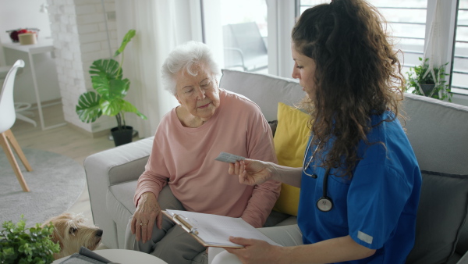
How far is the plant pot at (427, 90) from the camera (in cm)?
217.0
